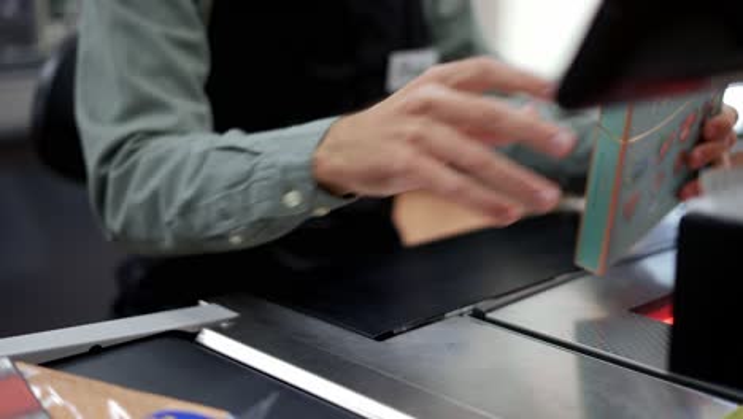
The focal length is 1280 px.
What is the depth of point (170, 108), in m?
0.94
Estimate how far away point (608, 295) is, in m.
0.88
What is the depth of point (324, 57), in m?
1.12
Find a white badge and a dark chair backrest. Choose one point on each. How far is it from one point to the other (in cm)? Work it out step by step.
White badge: pixel (408, 65), depth: about 116.7 cm
Dark chair backrest: pixel (57, 115), depth: about 119.4 cm
Offset in the image plane: about 32.9 cm
Depth offset = 119.4 - 116.7 = 2.7 cm
Straight-line distance = sqrt(offset in the image plane^2 + depth offset^2) = sqrt(32.9^2 + 2.7^2) = 33.0 cm
